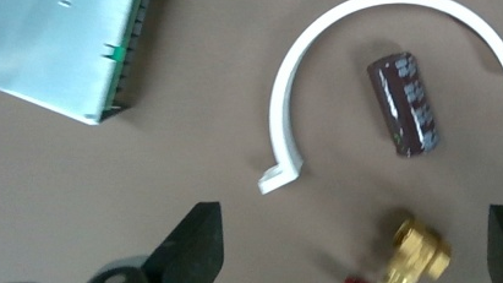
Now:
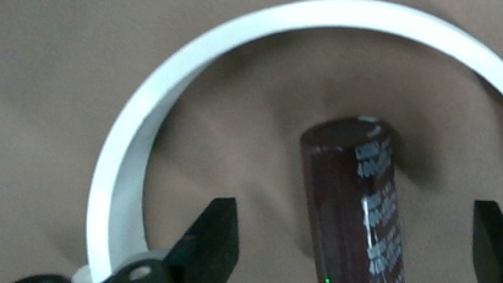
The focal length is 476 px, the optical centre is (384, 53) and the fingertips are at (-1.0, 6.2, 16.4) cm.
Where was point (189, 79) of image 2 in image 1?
[304, 52]
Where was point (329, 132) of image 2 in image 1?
[380, 61]
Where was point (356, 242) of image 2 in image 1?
[405, 110]
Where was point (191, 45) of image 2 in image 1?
[302, 35]
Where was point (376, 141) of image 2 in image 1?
[405, 58]
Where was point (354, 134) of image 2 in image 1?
[393, 57]
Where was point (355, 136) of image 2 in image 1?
[394, 58]
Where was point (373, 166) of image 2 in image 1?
[406, 70]
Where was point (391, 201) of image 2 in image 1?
[420, 90]
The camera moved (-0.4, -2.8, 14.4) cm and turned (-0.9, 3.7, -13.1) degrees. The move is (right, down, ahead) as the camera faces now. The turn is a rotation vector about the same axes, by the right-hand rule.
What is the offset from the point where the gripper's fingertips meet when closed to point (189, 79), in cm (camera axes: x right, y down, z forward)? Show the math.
Same point in image 1: (304, 52)
Lens distortion: small
With the camera's turn undone = (304, 52) rotated by (0.9, -3.7, 13.1) degrees = (275, 23)
Parallax in x = 275 - 189 = 86 px
Pixels from centre = 275 - 384 = -109 px
Depth = (focal length * move right - pixels from centre * move ahead) / parallax = (476 * (-0.4) - (-109) * 14.4) / 86 = (-190.4 - (-1569.6)) / 86 = 1379.2 / 86 = 16.0 cm
Right of the camera = (x - centre x) * depth / focal length = (189 - 384) * 16.0 / 476 = -6.6 cm
Down from the camera = (y - centre y) * depth / focal length = (79 - 53) * 16.0 / 476 = 0.9 cm
Offset = (right, down, depth) - fingertips = (-6.6, 0.9, 16.0) - (-1.0, 6.2, 16.4) = (-5.6, -5.3, -0.4) cm
Is that point where the fingertips would close? no
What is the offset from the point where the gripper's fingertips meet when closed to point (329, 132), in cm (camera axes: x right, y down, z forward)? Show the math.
Same point in image 1: (380, 61)
Lens distortion: small
With the camera's turn undone = (380, 61) rotated by (0.9, -3.7, 13.1) degrees = (349, 49)
Parallax in y = 49 - 132 = -83 px
Pixels from centre = 49 - 53 = -4 px
Depth = (focal length * move down - pixels from centre * move ahead) / parallax = (476 * (-2.8) - (-4) * 14.4) / (-83) = (-1332.8 - (-57.6)) / (-83) = -1275.2 / (-83) = 15.4 cm
Right of the camera = (x - centre x) * depth / focal length = (329 - 384) * 15.4 / 476 = -1.8 cm
Down from the camera = (y - centre y) * depth / focal length = (132 - 53) * 15.4 / 476 = 2.6 cm
Offset = (right, down, depth) - fingertips = (-1.8, 2.6, 15.4) - (-1.0, 6.2, 16.4) = (-0.8, -3.6, -1.0) cm
Is that point where the fingertips would close? no
